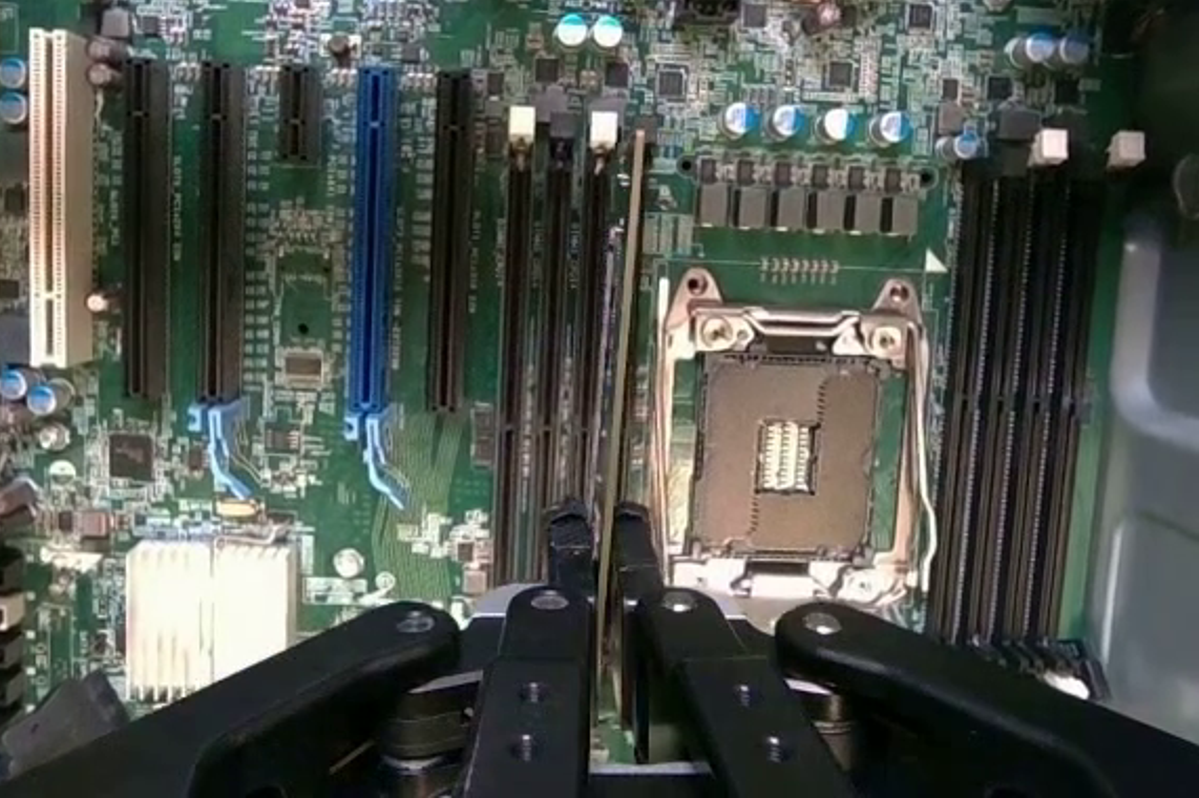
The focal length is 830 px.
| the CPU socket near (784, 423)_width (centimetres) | 7.5 |
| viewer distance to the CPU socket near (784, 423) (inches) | 9.0 |
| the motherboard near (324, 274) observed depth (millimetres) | 226 |
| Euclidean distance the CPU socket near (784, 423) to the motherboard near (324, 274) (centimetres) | 13.3 |
